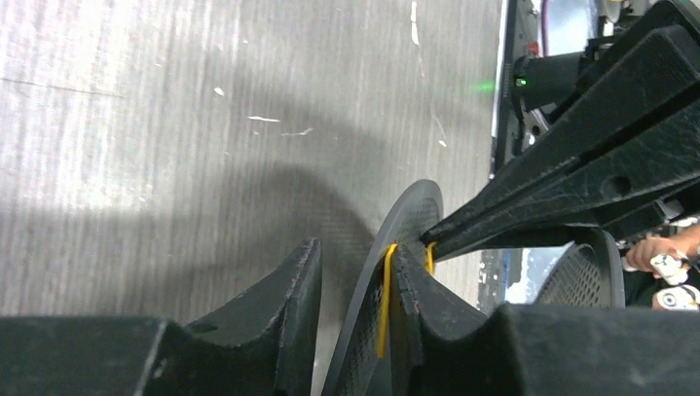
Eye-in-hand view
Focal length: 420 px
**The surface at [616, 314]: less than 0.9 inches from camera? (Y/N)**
N.

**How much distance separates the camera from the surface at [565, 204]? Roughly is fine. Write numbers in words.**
Six inches.

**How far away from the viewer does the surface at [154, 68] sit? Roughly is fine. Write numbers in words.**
Six inches.

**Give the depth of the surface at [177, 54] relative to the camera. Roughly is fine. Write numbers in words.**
Six inches.

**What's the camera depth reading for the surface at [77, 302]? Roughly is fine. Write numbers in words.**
Five inches.

